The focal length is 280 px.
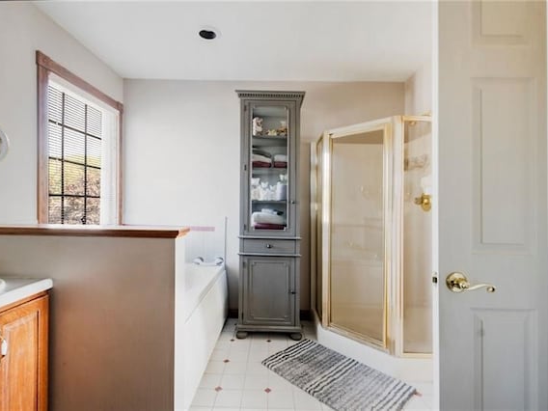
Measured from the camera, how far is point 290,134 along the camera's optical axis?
2464 millimetres

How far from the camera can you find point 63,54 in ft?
6.73

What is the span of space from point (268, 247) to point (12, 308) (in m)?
1.68

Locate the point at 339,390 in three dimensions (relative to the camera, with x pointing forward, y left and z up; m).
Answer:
(1.82, -0.42, -1.18)

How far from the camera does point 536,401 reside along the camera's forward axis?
3.38ft

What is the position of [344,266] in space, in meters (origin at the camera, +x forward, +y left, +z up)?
(2.50, -0.62, -0.54)

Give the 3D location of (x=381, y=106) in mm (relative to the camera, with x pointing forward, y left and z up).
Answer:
(2909, -1099, 1014)

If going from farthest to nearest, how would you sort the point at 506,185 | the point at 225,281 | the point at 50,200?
the point at 225,281 → the point at 50,200 → the point at 506,185

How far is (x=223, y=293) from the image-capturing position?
2.64 meters

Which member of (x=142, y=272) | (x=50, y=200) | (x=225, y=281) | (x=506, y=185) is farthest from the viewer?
(x=225, y=281)

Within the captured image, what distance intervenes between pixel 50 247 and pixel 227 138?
191 centimetres

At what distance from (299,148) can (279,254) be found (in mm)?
945

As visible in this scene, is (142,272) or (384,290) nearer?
(142,272)

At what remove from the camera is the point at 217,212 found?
114 inches

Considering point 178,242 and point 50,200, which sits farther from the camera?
point 50,200

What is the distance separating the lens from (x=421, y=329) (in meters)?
2.11

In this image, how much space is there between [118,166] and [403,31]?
2.75m

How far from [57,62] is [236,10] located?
1344mm

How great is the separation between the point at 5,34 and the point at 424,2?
8.12 ft

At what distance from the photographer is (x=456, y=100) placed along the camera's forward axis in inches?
41.1

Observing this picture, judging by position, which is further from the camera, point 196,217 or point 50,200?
point 196,217

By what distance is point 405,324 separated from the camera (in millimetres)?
2084

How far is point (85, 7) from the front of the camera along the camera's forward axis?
184 centimetres
